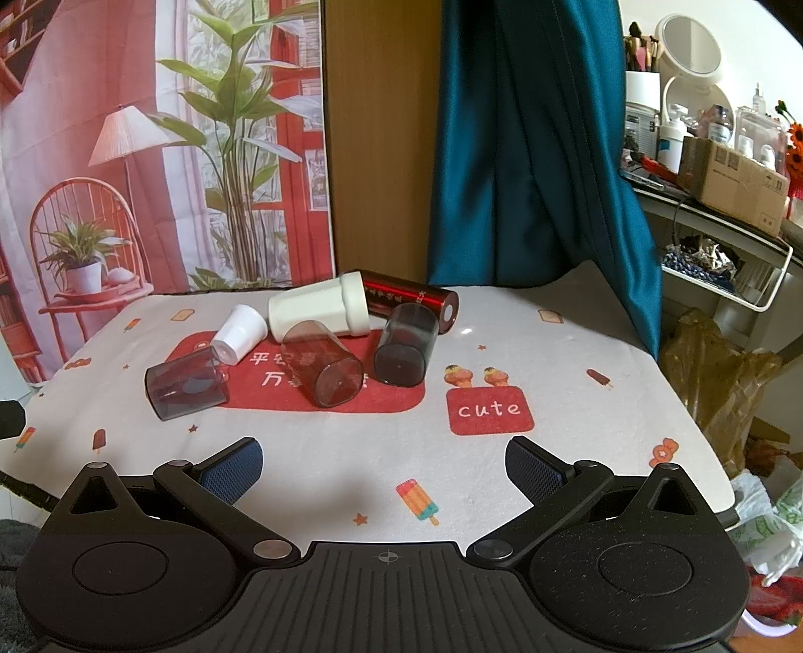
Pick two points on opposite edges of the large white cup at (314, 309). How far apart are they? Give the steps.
Real size ≈ 13.5 cm
Edge pixels: (268, 317), (366, 302)
Size in pixels = √((366 − 268)² + (317 − 302)²) = 99 px
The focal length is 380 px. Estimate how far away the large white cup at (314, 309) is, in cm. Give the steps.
Depth = focal length × real size / size in pixels = 380 × 13.5 / 99 = 51.8 cm
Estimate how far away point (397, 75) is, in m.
0.54
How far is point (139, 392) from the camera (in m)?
0.43
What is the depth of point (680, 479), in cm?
6.6
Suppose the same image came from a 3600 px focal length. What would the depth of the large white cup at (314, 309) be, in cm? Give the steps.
Depth = focal length × real size / size in pixels = 3600 × 13.5 / 99 = 490.9 cm
